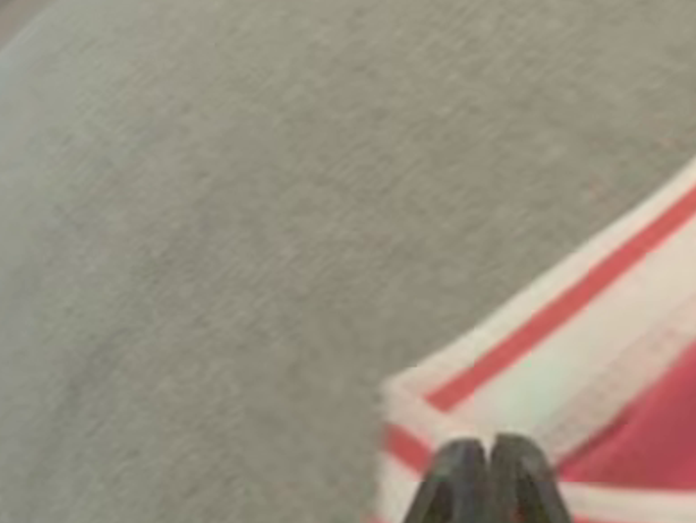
Depth-wise, pixel (265, 11) or pixel (448, 58): which comes first?
pixel (448, 58)

I want to know how far pixel (346, 282) is from the camera. (in millimetres) No need to be exact.
182

How long would a straight line from pixel (237, 461) to pixel (367, 226) be in millimetres? No need to be exact.
55

Which lies at the greater depth: pixel (237, 461) or pixel (526, 58)?
pixel (526, 58)

Quick one: depth of pixel (412, 194) in millimetres? No need to be exact.
187

